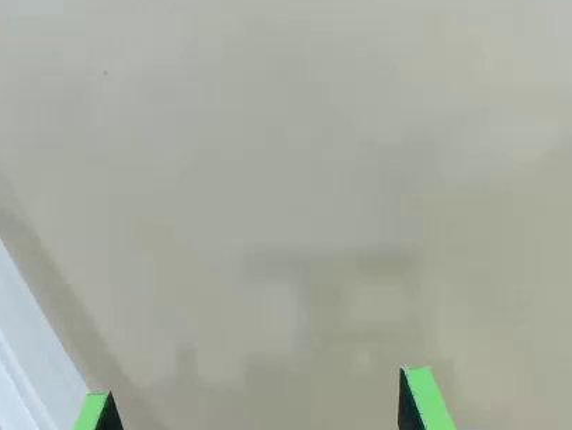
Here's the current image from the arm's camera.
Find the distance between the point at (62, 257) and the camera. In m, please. 0.260m
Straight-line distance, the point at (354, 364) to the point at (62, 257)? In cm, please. 16.5cm
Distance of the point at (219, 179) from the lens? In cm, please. 26.0cm
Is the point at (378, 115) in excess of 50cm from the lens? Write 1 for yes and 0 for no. 0
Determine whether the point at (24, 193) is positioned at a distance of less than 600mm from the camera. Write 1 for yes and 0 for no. 1
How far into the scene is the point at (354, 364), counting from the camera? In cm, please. 23.8cm
